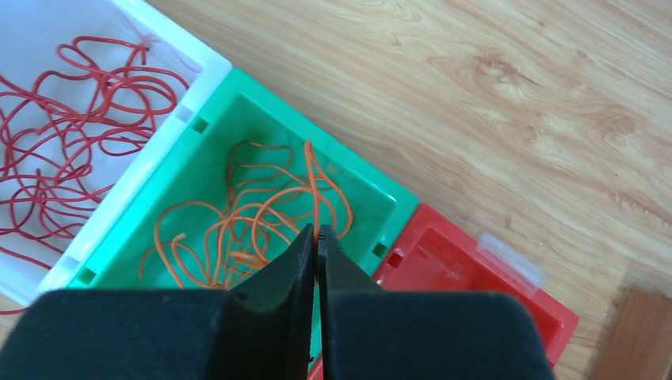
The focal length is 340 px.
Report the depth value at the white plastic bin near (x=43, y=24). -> I'd say 222 mm.
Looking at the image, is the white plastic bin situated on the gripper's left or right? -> I'm going with left.
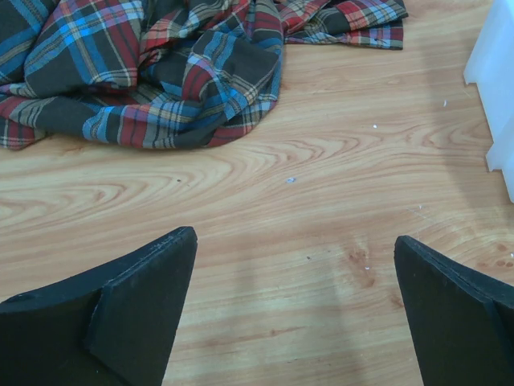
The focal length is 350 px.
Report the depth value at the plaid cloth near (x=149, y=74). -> I'd say 304 mm.
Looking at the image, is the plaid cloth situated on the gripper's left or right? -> I'm going with left.
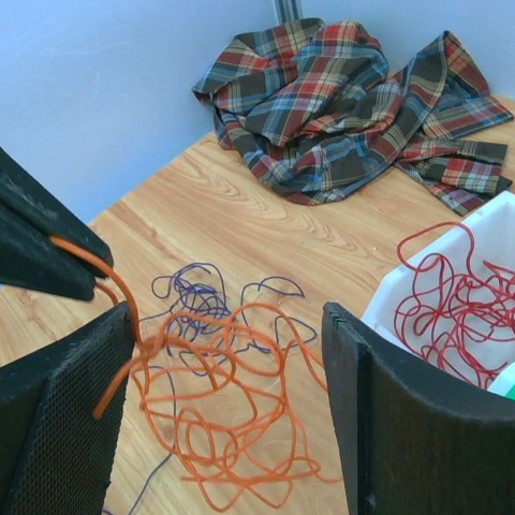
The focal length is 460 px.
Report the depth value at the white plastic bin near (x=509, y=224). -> I'd say 396 mm.
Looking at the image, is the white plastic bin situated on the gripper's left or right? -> I'm going with right.
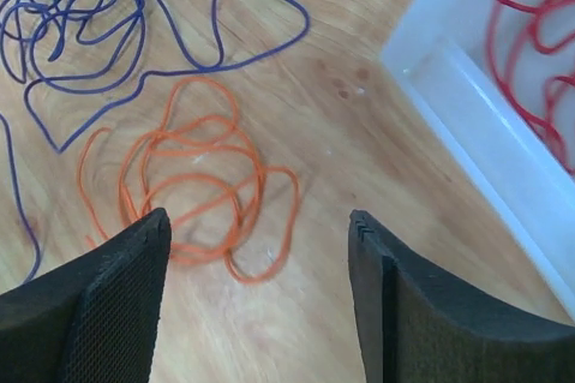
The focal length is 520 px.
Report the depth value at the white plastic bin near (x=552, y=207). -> I'd say 149 mm.
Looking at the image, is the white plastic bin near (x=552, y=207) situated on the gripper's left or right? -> I'm going with right.
